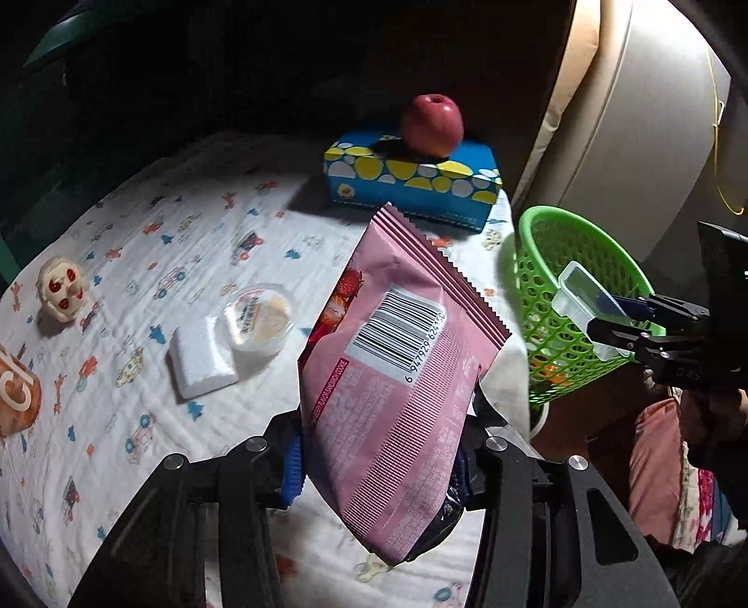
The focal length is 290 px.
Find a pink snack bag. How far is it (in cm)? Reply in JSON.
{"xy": [403, 338], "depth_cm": 8.7}
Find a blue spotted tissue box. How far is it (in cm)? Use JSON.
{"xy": [372, 170], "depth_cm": 31.9}
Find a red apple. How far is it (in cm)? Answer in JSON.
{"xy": [432, 129], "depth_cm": 27.3}
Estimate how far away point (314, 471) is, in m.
0.08
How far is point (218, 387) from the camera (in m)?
0.22
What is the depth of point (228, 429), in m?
0.20
